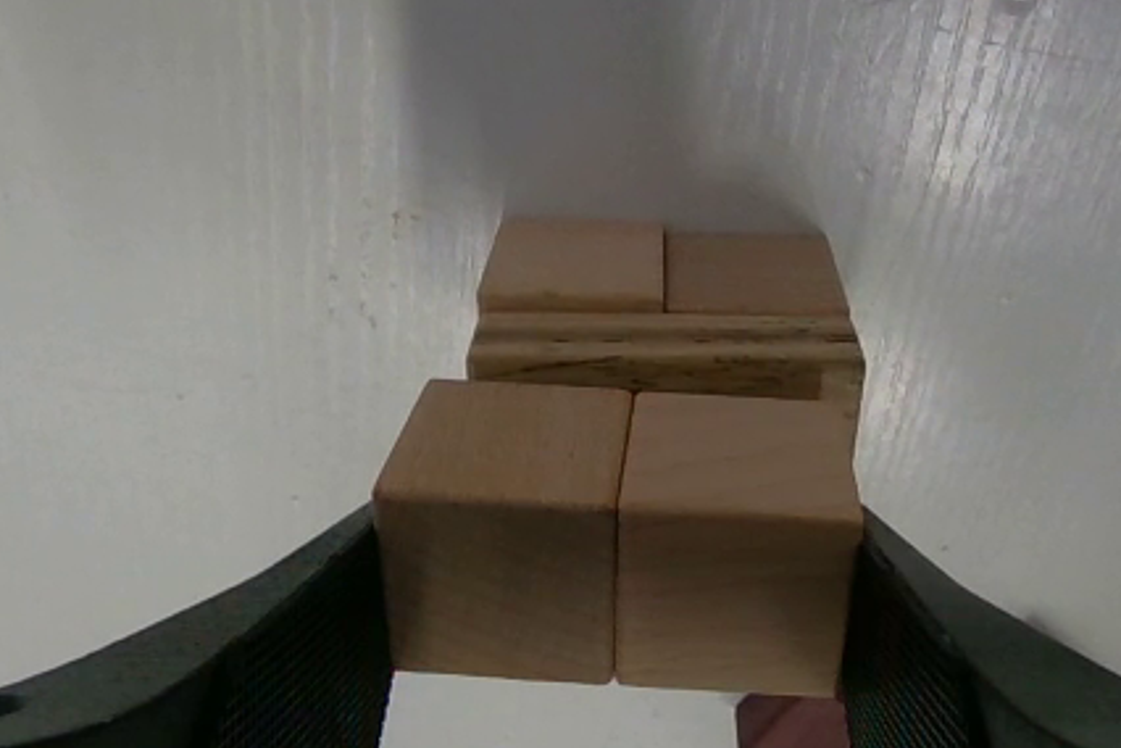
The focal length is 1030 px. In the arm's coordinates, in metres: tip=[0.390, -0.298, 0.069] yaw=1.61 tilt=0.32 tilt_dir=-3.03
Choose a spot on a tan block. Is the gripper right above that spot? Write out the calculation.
Tan block: pixel (501, 478)
Spot straight below the gripper: (618, 516)
Error right in the picture ≈ -0.013 m
Error up in the picture ≈ 0.016 m
Picture right, in the arm's axes = (cos(yaw), sin(yaw)) = (cos(1.61), sin(1.61)) = (-0.039, 0.999)
Picture up, in the arm's axes = (-sin(yaw), cos(yaw)) = (-0.999, -0.039)
Move = error right × picture right + error up × picture up = -0.013 × (-0.039, 0.999) + 0.016 × (-0.999, -0.039) = (-0.015, -0.014) m
Target = tip + move = (0.390, -0.298) + (-0.015, -0.014) = (0.375, -0.312) m
Length of the move = √((-0.015)² + (-0.014)²) = 0.021 m
Lined up (within 0.02 m)? 0.021 ≥ 0.02, so no
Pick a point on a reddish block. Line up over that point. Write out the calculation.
Reddish block: pixel (796, 736)
Spot straight below the gripper: (618, 516)
Error right in the picture ≈ 0.037 m
Error up in the picture ≈ -0.104 m
Picture right, in the arm's axes = (cos(yaw), sin(yaw)) = (cos(1.61), sin(1.61)) = (-0.039, 0.999)
Picture up, in the arm's axes = (-sin(yaw), cos(yaw)) = (-0.999, -0.039)
Move = error right × picture right + error up × picture up = 0.037 × (-0.039, 0.999) + (-0.104) × (-0.999, -0.039) = (0.102, 0.041) m
Target = tip + move = (0.390, -0.298) + (0.102, 0.041) = (0.492, -0.257) m
Length of the move = √(0.102² + 0.041²) = 0.110 m
Lined up before moving (within 0.02 m)? 0.110 ≥ 0.02, so no
